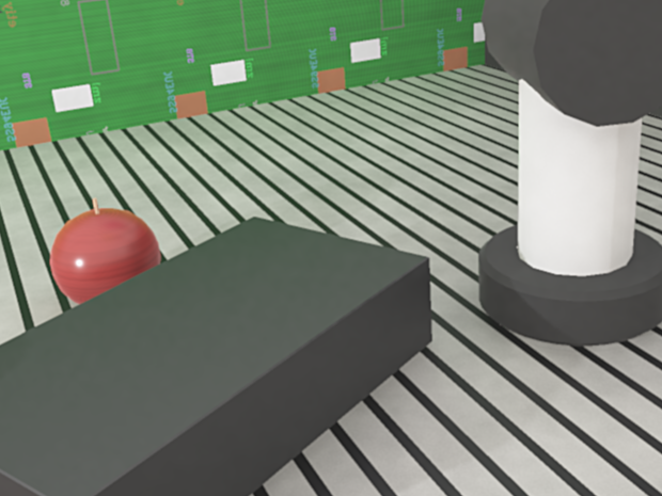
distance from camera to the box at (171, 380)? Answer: Seen from the camera, the box at (171, 380) lies at a depth of 0.388 m.
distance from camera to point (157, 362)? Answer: Seen from the camera, point (157, 362) lies at a depth of 0.403 m.
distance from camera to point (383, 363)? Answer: Seen from the camera, point (383, 363) lies at a depth of 0.468 m.
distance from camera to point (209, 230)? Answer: Seen from the camera, point (209, 230) lies at a depth of 0.695 m.
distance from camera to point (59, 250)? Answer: Seen from the camera, point (59, 250) lies at a depth of 0.554 m.
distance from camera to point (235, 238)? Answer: Seen from the camera, point (235, 238) lies at a depth of 0.530 m.
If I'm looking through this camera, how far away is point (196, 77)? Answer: The scene depth at point (196, 77) is 1.008 m.
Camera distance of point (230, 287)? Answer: The camera is separated from point (230, 287) by 0.469 m.
